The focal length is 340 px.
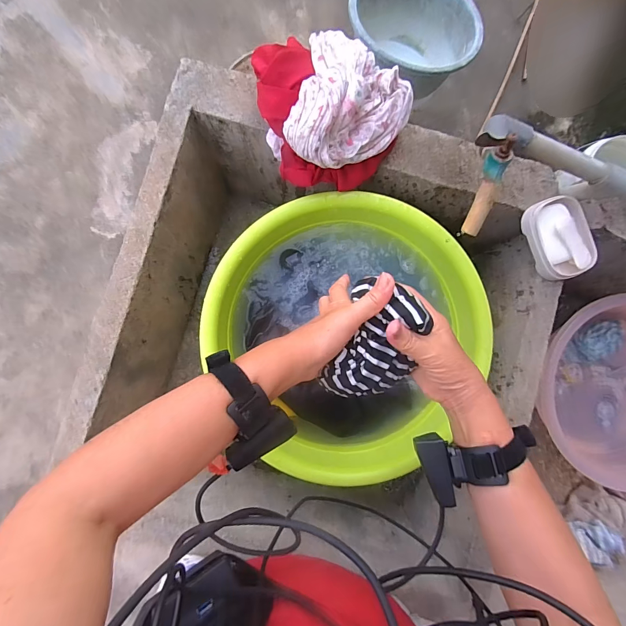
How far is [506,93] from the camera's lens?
1721mm

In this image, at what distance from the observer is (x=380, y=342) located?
0.366 metres

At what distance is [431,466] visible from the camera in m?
0.377

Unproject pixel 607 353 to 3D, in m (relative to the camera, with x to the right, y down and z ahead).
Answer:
(0.663, 0.092, 0.776)

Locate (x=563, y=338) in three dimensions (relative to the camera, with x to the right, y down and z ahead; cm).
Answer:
(50.4, 5.0, 69.3)

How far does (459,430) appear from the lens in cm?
37.2

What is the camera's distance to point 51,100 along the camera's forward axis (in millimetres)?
1501

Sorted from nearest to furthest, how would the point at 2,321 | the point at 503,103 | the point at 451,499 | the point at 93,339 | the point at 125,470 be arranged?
the point at 125,470, the point at 451,499, the point at 93,339, the point at 2,321, the point at 503,103

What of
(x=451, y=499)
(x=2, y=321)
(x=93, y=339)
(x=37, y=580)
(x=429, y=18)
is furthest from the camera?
(x=2, y=321)

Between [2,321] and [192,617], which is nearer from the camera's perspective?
[192,617]

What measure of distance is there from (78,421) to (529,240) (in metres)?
0.743

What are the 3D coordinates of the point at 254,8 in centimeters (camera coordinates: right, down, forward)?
(-27.5, -142.5, 161.7)

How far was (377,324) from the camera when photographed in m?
0.367

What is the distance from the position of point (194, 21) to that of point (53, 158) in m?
0.887

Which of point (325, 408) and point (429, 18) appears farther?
point (429, 18)

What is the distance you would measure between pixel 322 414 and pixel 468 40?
1.208m

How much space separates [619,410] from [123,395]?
41.55 inches

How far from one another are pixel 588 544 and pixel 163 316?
36.66 inches

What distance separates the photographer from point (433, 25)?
45.60 inches

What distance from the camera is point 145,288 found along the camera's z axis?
1.811ft

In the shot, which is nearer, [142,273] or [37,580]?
[37,580]

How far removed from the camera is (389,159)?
54.2 cm

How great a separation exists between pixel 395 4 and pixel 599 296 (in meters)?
1.104
